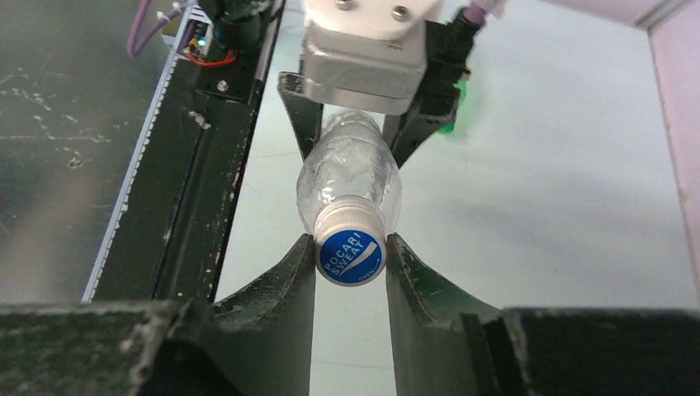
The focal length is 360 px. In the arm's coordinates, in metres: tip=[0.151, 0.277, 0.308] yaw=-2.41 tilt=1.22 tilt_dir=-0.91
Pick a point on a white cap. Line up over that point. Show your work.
White cap: pixel (348, 227)
Where the gripper would land: (351, 241)
Offset right in the image ≈ -0.004 m
Offset up in the image ≈ 0.001 m
Image right, in the arm's axes = (cos(yaw), sin(yaw)) = (cos(-2.41), sin(-2.41)) = (-0.744, -0.668)
Image up, in the arm's axes = (-sin(yaw), cos(yaw)) = (0.668, -0.744)
Move = offset right × image right + offset up × image up = -0.004 × (-0.744, -0.668) + 0.001 × (0.668, -0.744) = (0.004, 0.002) m
Target = tip + move = (0.151, 0.277) + (0.004, 0.002) = (0.155, 0.279) m
Length of the move = √(0.004² + 0.002²) = 0.004 m
Already lined up (within 0.02 m)? 0.004 < 0.02, so yes
